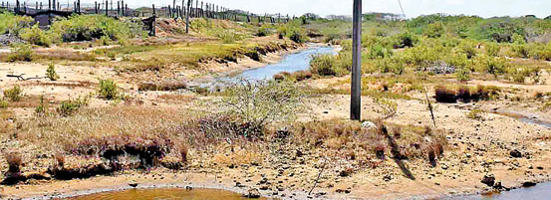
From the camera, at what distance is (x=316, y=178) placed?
12875mm

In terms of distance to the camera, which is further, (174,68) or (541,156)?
(174,68)

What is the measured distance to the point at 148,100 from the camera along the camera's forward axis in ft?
71.2

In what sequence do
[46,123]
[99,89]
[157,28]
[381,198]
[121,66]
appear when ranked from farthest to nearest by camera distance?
[157,28] → [121,66] → [99,89] → [46,123] → [381,198]

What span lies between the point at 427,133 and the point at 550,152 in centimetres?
265

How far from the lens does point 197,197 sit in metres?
12.1

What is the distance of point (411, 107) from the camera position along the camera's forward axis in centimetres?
2211

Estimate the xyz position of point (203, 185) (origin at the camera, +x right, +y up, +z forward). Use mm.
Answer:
(-1240, -1479, 12811)

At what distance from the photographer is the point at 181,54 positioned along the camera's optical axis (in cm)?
4383

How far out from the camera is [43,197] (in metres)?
11.8

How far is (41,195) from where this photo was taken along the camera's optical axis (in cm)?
1187

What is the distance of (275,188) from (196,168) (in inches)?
75.1

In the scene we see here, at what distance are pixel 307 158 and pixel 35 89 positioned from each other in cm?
1302

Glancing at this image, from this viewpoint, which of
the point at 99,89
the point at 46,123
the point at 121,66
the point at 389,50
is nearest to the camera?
the point at 46,123

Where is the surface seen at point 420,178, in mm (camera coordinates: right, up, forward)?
(2580, -1397, 13204)

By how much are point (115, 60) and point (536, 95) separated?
2152cm

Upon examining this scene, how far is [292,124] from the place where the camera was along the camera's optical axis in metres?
15.9

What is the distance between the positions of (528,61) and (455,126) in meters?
24.0

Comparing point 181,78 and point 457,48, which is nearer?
point 181,78

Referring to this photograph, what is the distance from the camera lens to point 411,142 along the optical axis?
14822 millimetres

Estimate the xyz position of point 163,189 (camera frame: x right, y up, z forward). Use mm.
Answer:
(-1896, -1523, 12594)

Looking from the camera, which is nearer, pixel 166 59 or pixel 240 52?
pixel 166 59

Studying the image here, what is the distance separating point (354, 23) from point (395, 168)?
173 inches
